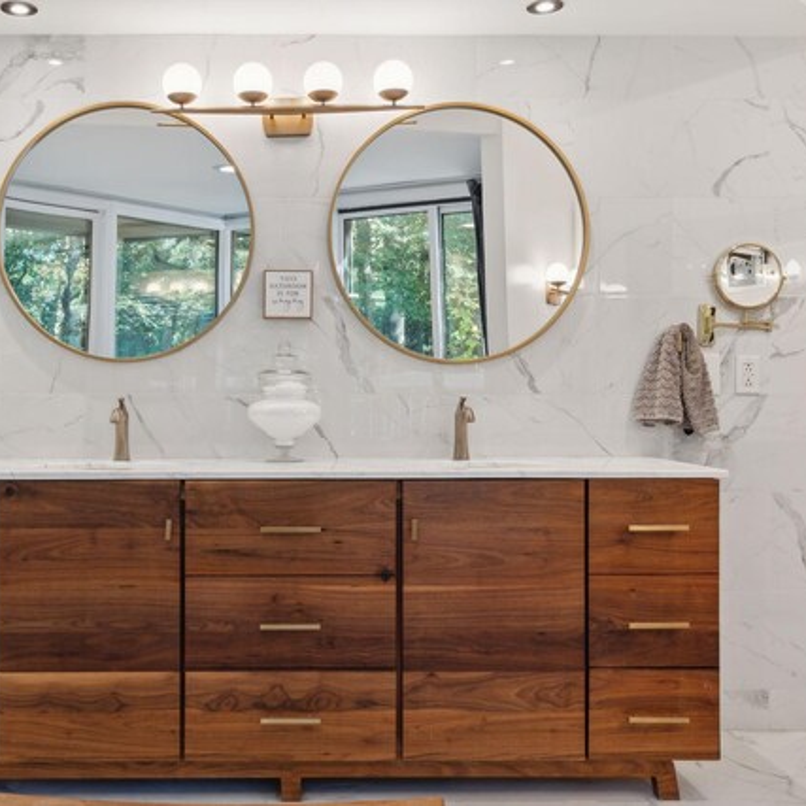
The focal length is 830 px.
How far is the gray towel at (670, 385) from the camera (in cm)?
267.2
